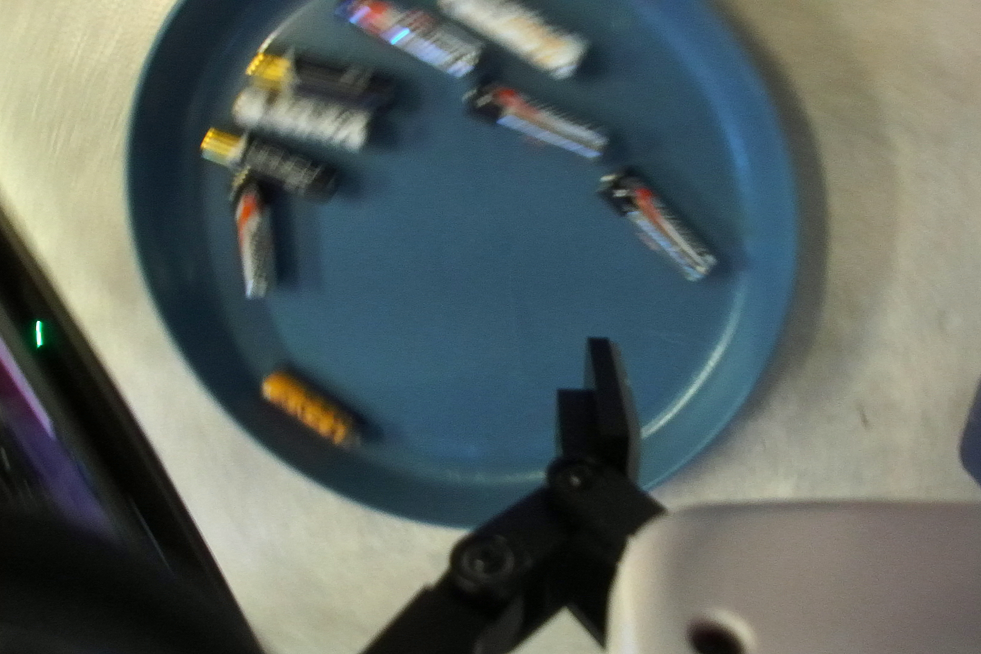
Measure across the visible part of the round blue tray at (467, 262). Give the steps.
Physical size ≈ 25.1 cm
Edges: (141, 262), (794, 262)
Apparent size = 794 - 141 = 653 px
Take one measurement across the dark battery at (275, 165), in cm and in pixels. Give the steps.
Physical size ≈ 5.2 cm
Edges: (203, 138), (334, 187)
Apparent size = √((334 - 203)² + (187 - 138)²) = 140 px
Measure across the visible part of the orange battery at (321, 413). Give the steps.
Physical size ≈ 4.8 cm
Edges: (266, 377), (356, 437)
Apparent size = √((356 - 266)² + (437 - 377)²) = 108 px
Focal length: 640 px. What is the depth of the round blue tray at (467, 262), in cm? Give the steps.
Distance from the camera = focal length · physical size / apparent size = 640 · 25.1 / 653 = 24.6 cm
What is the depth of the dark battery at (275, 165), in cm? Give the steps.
Distance from the camera = focal length · physical size / apparent size = 640 · 5.2 / 140 = 23.8 cm
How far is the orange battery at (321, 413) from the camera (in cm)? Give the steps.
Distance from the camera = focal length · physical size / apparent size = 640 · 4.8 / 108 = 28.4 cm
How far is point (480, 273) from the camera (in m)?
0.263
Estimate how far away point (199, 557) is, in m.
0.357
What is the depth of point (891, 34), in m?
0.213
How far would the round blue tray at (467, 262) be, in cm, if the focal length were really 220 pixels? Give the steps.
Distance from the camera = focal length · physical size / apparent size = 220 · 25.1 / 653 = 8.5 cm
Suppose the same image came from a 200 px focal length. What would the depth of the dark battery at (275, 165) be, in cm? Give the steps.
Distance from the camera = focal length · physical size / apparent size = 200 · 5.2 / 140 = 7.4 cm
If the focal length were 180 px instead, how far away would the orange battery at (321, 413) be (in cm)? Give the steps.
Distance from the camera = focal length · physical size / apparent size = 180 · 4.8 / 108 = 8.0 cm
